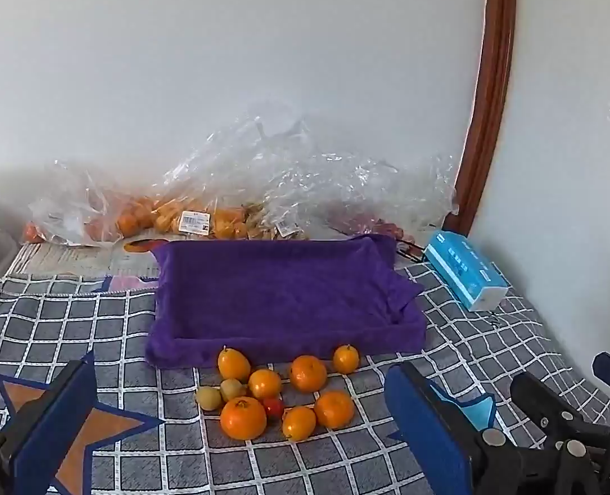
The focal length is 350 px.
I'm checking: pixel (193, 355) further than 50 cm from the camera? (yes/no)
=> no
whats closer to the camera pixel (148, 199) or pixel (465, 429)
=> pixel (465, 429)
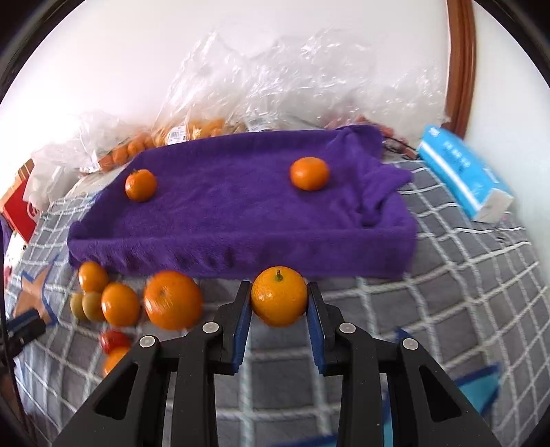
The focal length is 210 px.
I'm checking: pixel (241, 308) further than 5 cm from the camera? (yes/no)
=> yes
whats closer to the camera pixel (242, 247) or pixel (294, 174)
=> pixel (242, 247)
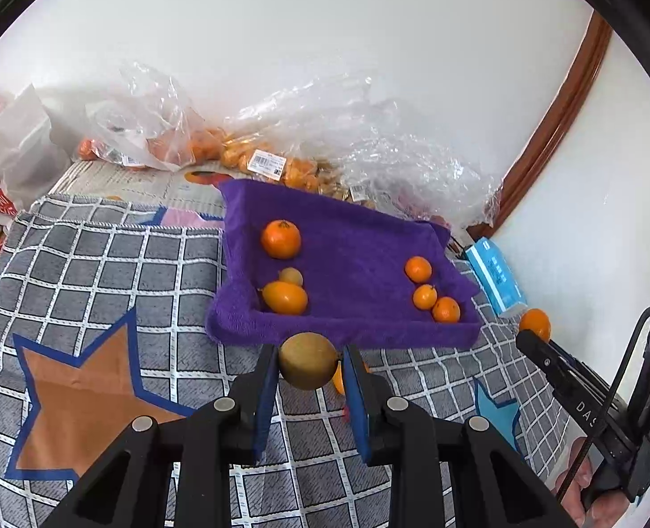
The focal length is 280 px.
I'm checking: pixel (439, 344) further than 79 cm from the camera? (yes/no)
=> no
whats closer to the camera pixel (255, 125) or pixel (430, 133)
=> pixel (255, 125)
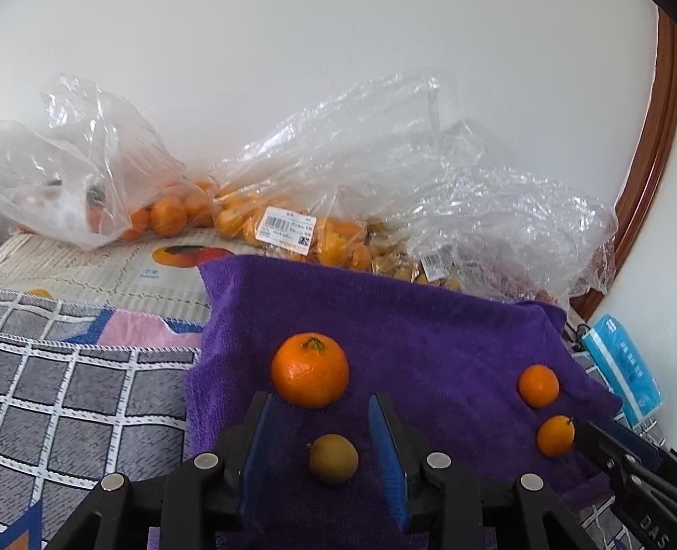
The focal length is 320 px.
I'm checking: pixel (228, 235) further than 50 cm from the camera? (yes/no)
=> no
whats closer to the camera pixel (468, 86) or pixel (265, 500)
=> pixel (265, 500)
